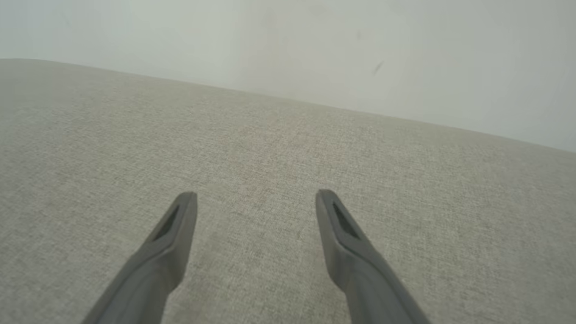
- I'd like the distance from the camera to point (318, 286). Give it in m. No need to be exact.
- 0.12 metres
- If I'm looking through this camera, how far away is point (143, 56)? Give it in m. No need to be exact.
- 0.51 metres
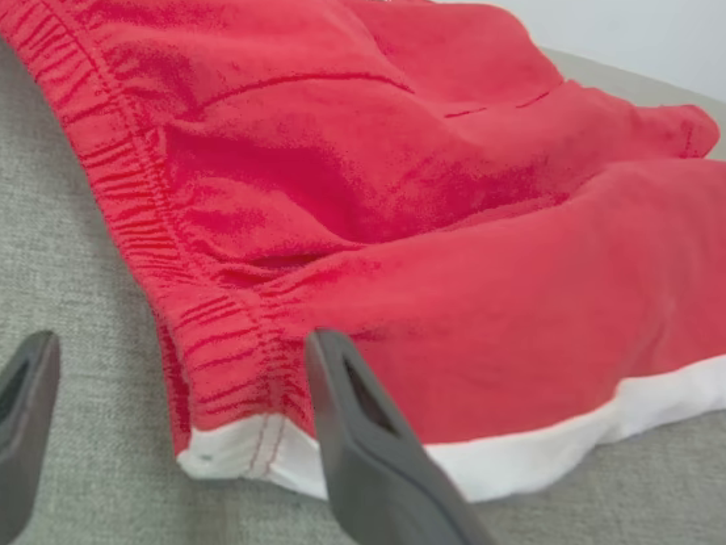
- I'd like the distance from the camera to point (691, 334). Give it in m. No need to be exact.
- 0.21 metres
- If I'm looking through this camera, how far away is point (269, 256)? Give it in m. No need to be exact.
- 0.15 metres
